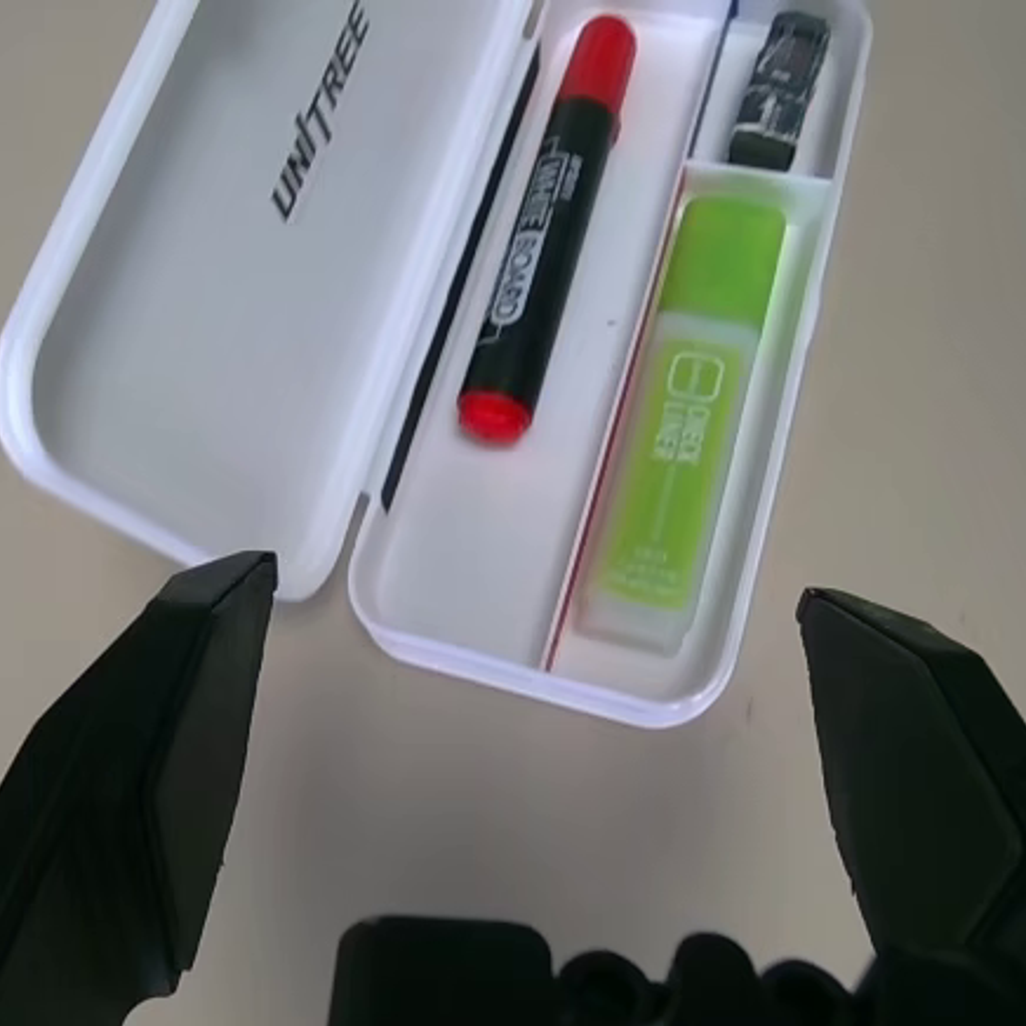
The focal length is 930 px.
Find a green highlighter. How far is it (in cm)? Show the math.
Pixel: (641, 598)
Edges: (631, 409), (734, 433)
Size in pixels = sqrt((734 - 631)^2 + (433 - 409)^2) = 106 px
Real size ≈ 2.4 cm
Depth = focal length * real size / size in pixels = 930 * 2.4 / 106 = 21.1 cm
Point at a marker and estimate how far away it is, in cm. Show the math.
Pixel: (518, 330)
Edges: (518, 219), (581, 239)
Size in pixels = sqrt((581 - 518)^2 + (239 - 219)^2) = 66 px
Real size ≈ 1.6 cm
Depth = focal length * real size / size in pixels = 930 * 1.6 / 66 = 22.5 cm
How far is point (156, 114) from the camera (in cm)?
15.8
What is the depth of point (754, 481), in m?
0.213
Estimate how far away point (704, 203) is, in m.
0.231
